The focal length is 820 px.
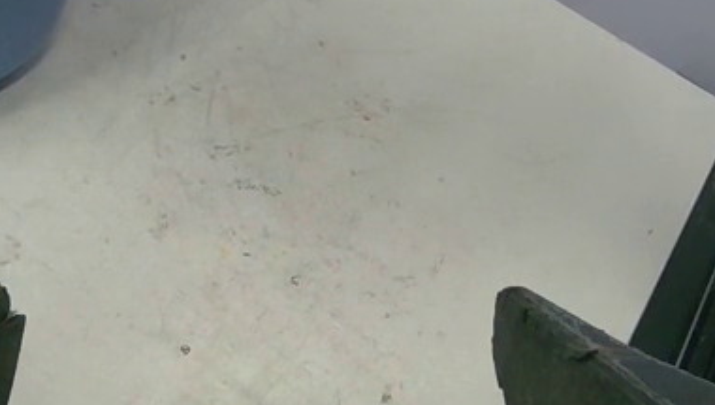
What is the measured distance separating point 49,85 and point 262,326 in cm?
20.7

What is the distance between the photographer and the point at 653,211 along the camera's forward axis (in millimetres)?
592

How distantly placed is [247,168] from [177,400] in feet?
0.53

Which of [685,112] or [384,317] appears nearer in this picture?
[384,317]

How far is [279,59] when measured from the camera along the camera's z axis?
1.879ft

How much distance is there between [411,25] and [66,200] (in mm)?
315

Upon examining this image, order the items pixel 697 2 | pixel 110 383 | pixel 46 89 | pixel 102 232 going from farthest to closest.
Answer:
pixel 697 2
pixel 46 89
pixel 102 232
pixel 110 383

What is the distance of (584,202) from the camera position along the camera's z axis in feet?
1.89

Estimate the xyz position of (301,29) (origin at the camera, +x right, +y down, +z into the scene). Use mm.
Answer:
(-42, -128, 600)

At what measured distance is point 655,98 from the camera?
0.68m

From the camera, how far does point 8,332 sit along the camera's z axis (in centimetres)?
13.8

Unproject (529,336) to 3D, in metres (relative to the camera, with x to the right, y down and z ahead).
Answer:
(0.026, 0.021, 0.130)

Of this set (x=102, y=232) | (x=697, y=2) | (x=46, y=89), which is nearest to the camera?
(x=102, y=232)

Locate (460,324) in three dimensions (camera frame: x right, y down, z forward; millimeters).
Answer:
(58, 70, 477)

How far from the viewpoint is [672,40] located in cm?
75.4

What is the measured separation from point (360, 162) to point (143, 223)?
0.15 metres

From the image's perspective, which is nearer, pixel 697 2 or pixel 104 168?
pixel 104 168

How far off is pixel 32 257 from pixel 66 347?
57 millimetres

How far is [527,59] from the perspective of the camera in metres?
0.66

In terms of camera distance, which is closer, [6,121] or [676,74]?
[6,121]

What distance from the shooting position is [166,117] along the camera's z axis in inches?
19.94

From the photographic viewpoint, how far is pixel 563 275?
52.7cm

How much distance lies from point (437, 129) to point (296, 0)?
150 mm
